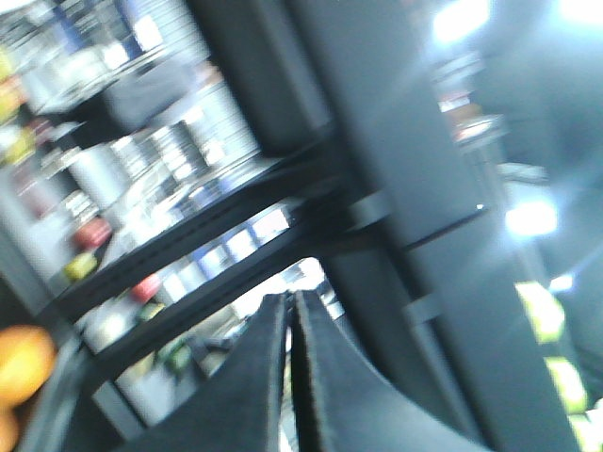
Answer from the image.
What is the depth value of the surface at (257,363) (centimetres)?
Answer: 8.1
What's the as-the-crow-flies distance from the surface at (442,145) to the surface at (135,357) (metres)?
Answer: 0.665
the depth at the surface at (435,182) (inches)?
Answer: 19.2
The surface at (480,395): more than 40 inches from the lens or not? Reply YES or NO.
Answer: NO
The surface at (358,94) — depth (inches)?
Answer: 18.1
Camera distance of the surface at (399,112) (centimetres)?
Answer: 46.7
